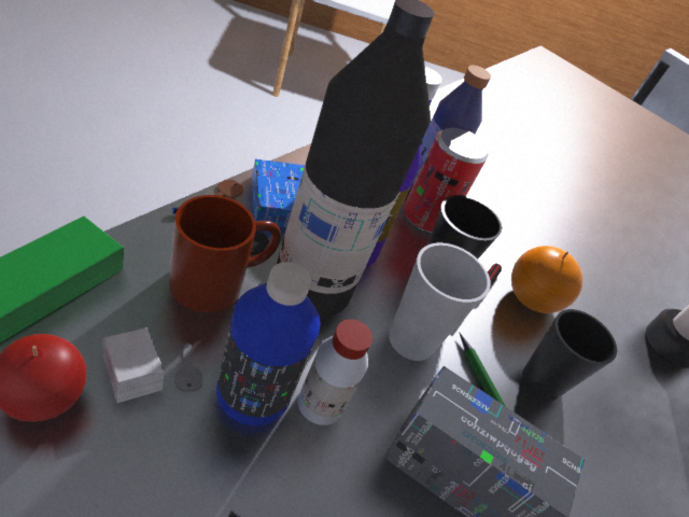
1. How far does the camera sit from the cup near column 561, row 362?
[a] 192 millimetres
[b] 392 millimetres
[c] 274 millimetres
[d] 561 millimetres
d
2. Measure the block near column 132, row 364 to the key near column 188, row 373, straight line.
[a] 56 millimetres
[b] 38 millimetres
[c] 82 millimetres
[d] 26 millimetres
a
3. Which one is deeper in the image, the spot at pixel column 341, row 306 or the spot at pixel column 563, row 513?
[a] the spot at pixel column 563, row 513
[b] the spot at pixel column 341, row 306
b
